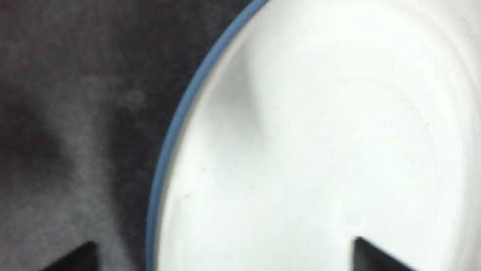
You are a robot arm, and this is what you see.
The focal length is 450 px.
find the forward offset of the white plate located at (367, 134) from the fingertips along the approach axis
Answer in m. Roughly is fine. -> About 0.08 m.
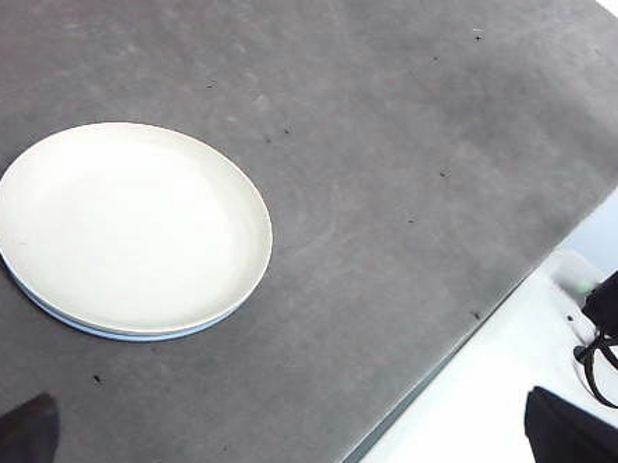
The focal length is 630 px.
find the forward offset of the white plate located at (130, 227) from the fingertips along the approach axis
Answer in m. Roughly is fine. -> About 0.37 m.
